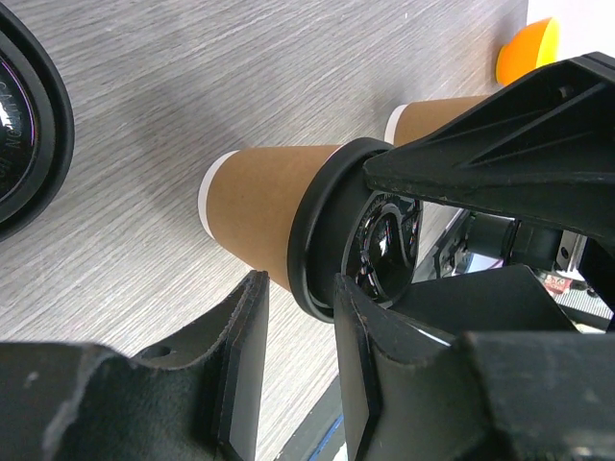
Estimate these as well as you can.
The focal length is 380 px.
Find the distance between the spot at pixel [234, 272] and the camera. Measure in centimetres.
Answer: Around 25.4 centimeters
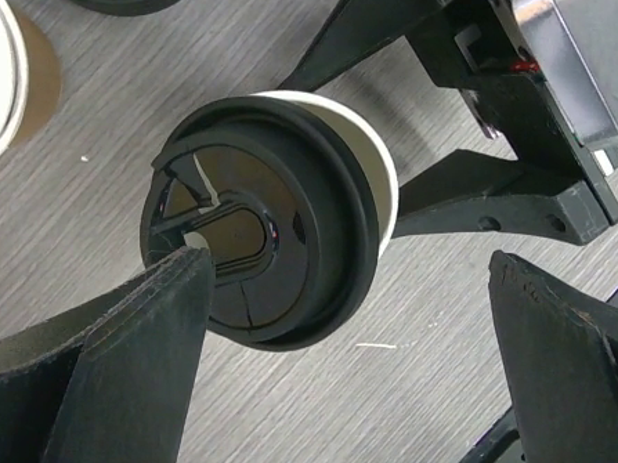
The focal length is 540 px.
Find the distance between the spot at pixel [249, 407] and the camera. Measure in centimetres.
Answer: Around 31.8 centimeters
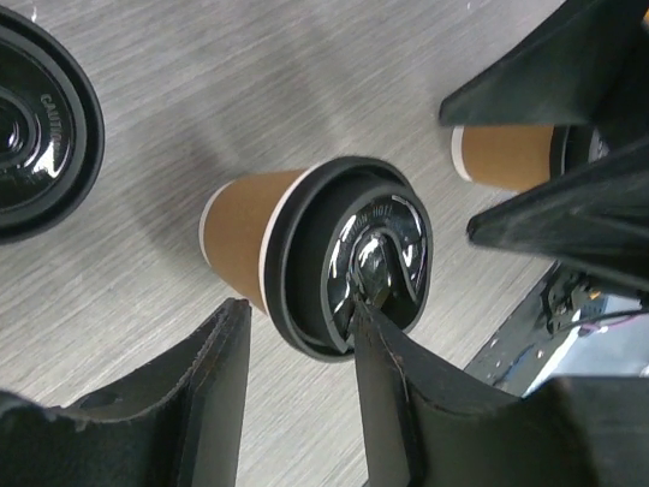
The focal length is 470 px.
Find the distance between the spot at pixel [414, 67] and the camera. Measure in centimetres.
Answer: Around 34.3 centimeters
